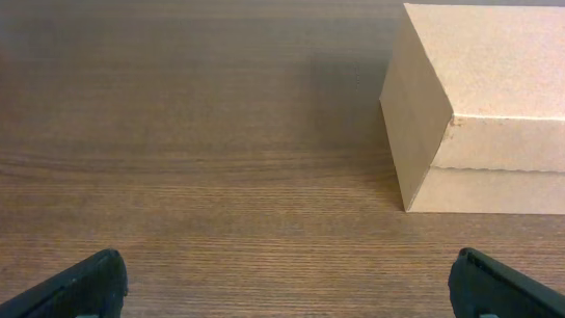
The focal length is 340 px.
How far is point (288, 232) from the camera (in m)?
0.25
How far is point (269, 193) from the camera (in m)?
0.27
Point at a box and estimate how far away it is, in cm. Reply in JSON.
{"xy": [504, 94], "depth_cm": 19.1}
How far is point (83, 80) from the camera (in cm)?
36.8
